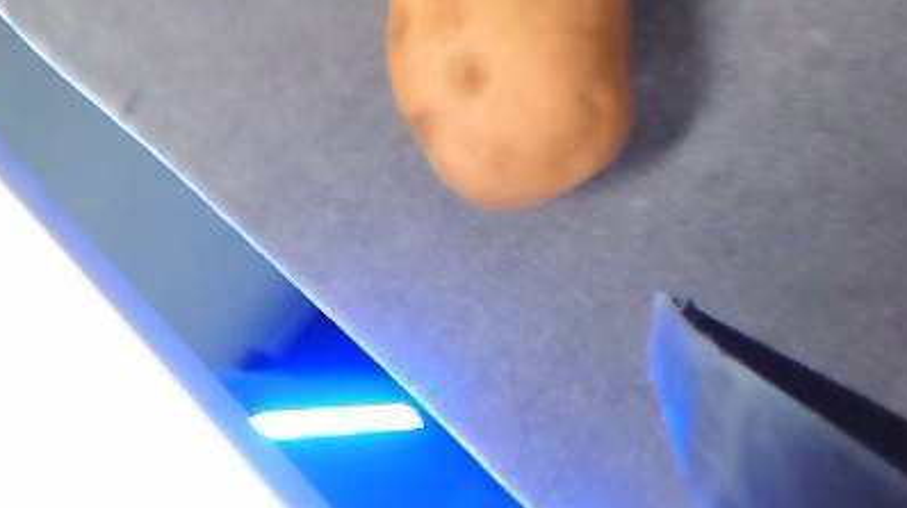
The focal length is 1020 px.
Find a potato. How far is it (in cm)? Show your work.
Position in the image: (511, 5)
Edges: (387, 43), (628, 32)
Apparent span = sqrt((628 - 387)^2 + (43 - 32)^2) = 241 px
Actual span ≈ 6.1 cm
Distance = focal length * actual span / apparent span = 1020 * 6.1 / 241 = 25.8 cm
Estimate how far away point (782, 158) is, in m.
0.268
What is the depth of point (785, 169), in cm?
26.8
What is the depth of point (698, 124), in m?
0.279
